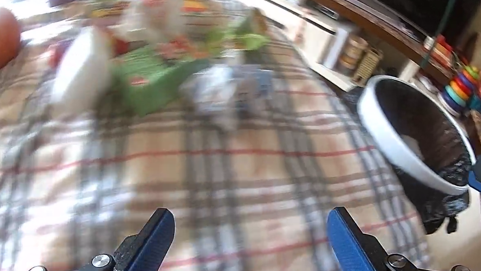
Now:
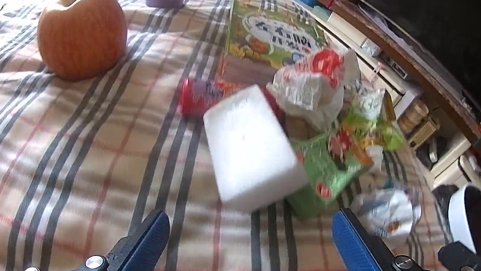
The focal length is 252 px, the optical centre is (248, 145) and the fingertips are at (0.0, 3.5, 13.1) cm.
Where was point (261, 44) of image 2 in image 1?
[123, 3]
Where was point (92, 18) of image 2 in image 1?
out of view
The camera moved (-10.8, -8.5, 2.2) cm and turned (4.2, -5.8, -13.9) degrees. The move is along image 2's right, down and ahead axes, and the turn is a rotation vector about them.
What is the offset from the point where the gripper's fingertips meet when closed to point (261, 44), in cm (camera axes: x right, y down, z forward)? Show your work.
Match in image 1: (123, 3)
Lens distortion: too large to triangulate
Depth by eye ≈ 28.1 cm
Right of the camera ≈ 1.5 cm
Down from the camera ≈ -12.0 cm
Offset = (right, down, depth) - fingertips = (1.5, -12.0, 28.1) - (0.0, 3.5, 13.1) = (1.5, -15.5, 15.0) cm
Is that point where the fingertips would close? no
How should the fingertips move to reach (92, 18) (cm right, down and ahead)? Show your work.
Match in image 1: out of view, so can't triangulate
Depth by eye ≈ 16.4 cm
Right of the camera ≈ -13.3 cm
Down from the camera ≈ -10.9 cm
Offset = (right, down, depth) - fingertips = (-13.3, -10.9, 16.4) - (0.0, 3.5, 13.1) = (-13.3, -14.4, 3.3) cm
Is that point where the fingertips would close? no
